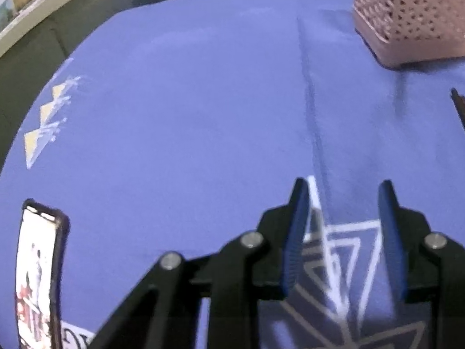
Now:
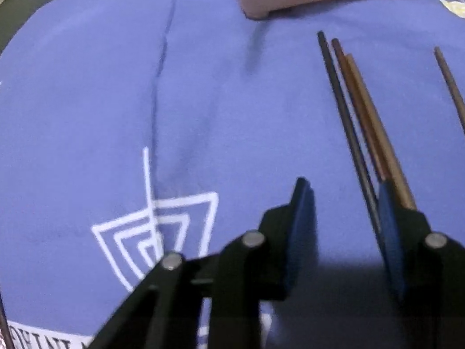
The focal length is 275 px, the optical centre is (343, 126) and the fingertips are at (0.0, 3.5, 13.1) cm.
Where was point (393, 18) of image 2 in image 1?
out of view
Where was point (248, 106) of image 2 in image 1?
[406, 151]
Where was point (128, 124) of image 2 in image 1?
[288, 156]
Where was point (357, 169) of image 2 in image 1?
out of view
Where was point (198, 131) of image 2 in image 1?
[366, 169]
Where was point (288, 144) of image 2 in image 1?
[442, 187]
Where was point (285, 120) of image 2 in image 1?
[438, 170]
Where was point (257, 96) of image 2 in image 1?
[411, 142]
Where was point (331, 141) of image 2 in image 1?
out of view
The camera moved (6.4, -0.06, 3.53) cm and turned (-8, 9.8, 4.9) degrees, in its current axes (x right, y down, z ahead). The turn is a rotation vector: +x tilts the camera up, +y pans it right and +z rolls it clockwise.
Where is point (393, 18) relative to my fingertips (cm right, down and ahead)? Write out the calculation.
Same point in image 1: out of view, so can't triangulate
Estimated depth ≈ 21.1 cm
Right of the camera ≈ 4.1 cm
Down from the camera ≈ -8.8 cm
Offset = (right, down, depth) - fingertips = (4.1, -8.8, 21.1) - (0.0, 3.5, 13.1) = (4.1, -12.3, 8.0) cm
Is that point where the fingertips would close? no
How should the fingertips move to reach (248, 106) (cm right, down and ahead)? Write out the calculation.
Same point in image 1: (406, 151)
Lens distortion: small
Corrected for the turn = (406, 151) rotated by (8, -9.8, -4.9) degrees = (358, 109)
Shift in x = 358 - 248 = 110 px
Pixels from centre = 358 - 343 = 15 px
Depth = (focal length × move right - pixels from centre × move ahead) / shift = (275 × 6.4 - 15 × 3.53) / 110 = (1760 - 52.95) / 110 = 1707.05 / 110 = 15.5 cm
Right of the camera ≈ -5.6 cm
Down from the camera ≈ -1.1 cm
Offset = (right, down, depth) - fingertips = (-5.6, -1.1, 15.5) - (0.0, 3.5, 13.1) = (-5.6, -4.6, 2.4) cm
Is that point where the fingertips would close? no
